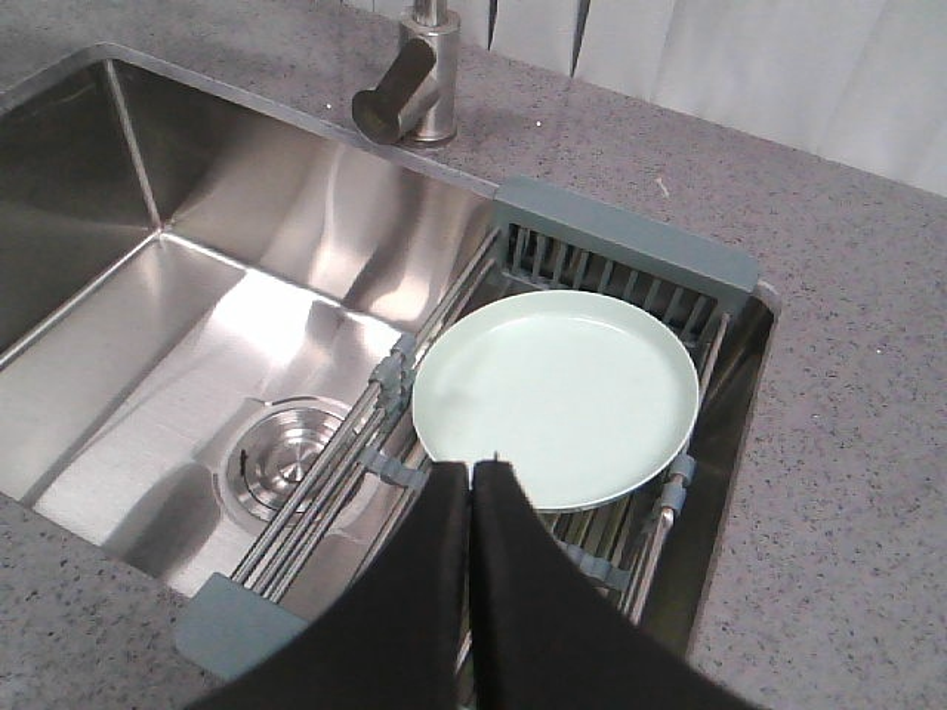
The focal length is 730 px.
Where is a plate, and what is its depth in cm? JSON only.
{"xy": [570, 385], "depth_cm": 49.2}
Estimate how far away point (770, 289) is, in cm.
49.6
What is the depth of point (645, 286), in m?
0.528
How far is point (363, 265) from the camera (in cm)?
66.3
